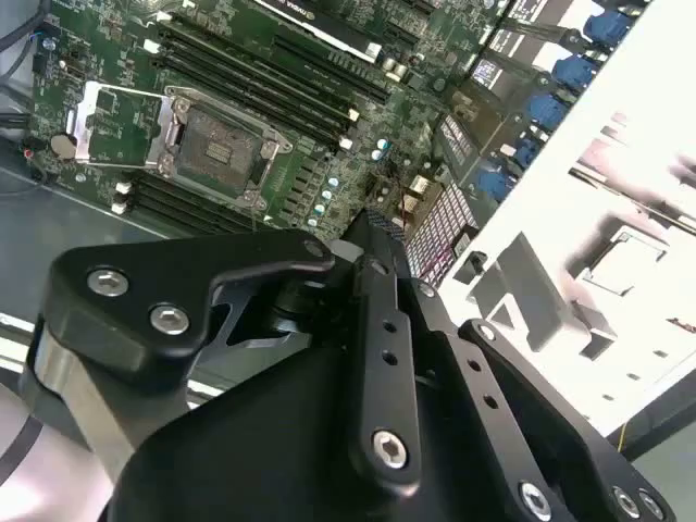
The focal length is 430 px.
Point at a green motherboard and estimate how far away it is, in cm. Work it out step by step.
Position in the image: (201, 116)
Endpoints: (33, 120), (438, 120)
Apparent size = 438 − 33 = 405 px
Real size ≈ 31.8 cm
Distance from the camera = focal length × real size / apparent size = 430 × 31.8 / 405 = 33.8 cm
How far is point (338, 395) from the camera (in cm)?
8.1
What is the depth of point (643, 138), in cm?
33.8
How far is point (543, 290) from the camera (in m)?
0.30
